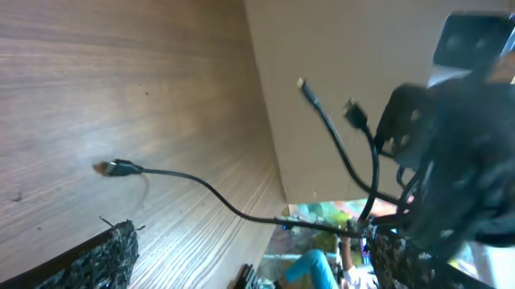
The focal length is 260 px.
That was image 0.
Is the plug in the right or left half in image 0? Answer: left
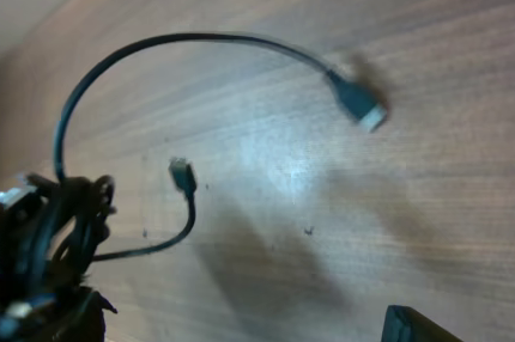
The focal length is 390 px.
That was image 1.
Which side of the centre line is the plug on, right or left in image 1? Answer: right
